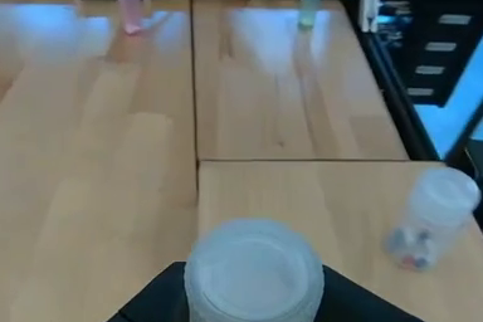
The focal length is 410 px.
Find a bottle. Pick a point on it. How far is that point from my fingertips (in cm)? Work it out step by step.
Where the fingertips would meet: pixel (252, 290), depth ≈ 11.0 cm
Bottle: pixel (444, 196), depth ≈ 22.1 cm
Ahead = object depth − fingertip depth = 22.1 − 11.0 = 11.1 cm
Right of the fingertips ≈ 11.5 cm
Down from the fingertips ≈ -3.1 cm
Distance = √(ahead² + right² + down²) = √(11.1² + 11.5² + (-3.1)²) = 16.3 cm
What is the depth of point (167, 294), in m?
0.09
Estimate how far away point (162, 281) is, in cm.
9.5
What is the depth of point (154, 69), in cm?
49.2
